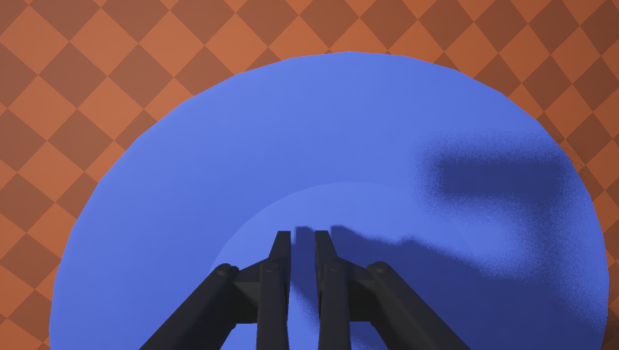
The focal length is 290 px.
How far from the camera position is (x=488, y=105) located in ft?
0.408

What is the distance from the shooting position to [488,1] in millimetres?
136

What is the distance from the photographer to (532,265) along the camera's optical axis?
14.6 centimetres

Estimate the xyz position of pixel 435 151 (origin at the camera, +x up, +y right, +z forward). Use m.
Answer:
(0.011, 0.057, 0.133)

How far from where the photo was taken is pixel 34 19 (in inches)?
4.69

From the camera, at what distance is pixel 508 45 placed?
14.0 cm

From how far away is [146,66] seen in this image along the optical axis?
0.413 ft

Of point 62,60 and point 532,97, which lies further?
point 532,97

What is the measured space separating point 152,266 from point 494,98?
16.2 cm

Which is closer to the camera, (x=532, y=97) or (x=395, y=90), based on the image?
(x=395, y=90)

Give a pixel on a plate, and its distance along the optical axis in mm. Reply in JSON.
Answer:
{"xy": [358, 178], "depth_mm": 138}

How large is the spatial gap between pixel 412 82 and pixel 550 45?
8.1 cm

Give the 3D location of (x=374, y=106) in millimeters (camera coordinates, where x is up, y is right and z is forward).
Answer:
(29, 27, 124)

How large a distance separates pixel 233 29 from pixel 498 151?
12.8 cm

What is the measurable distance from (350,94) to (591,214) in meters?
0.125

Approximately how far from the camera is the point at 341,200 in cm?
13.9

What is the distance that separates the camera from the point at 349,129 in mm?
127
